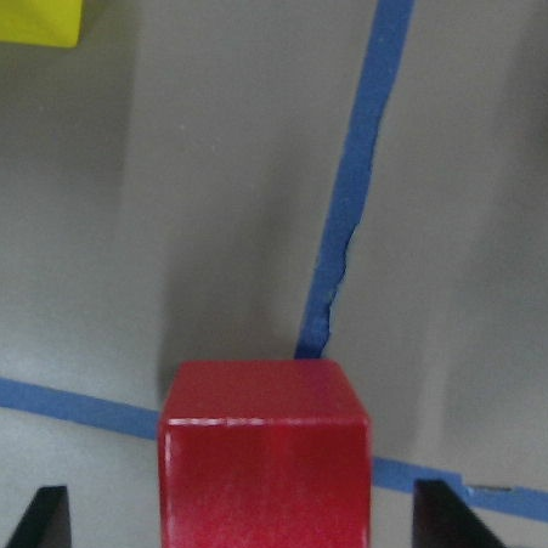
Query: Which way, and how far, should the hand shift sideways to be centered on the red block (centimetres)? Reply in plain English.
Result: About 0.4cm to the right.
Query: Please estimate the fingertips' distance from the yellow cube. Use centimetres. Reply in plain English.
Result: About 13.7cm from the yellow cube.
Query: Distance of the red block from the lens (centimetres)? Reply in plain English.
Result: The depth is 12.9cm.
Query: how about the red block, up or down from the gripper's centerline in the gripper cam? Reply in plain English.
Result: Up, toward the red block.
